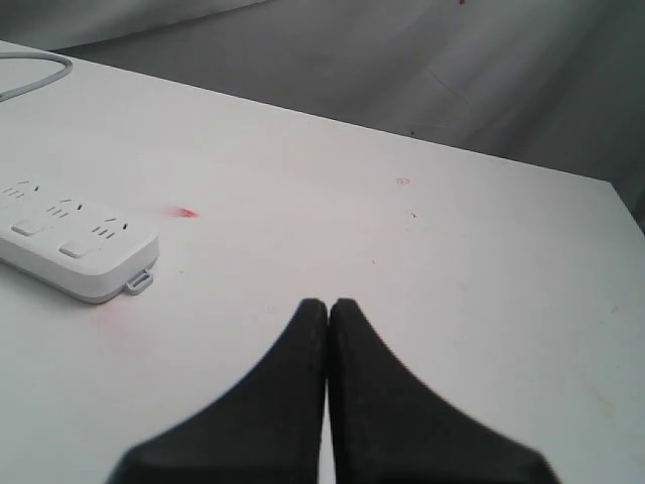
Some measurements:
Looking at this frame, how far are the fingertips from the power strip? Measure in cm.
27

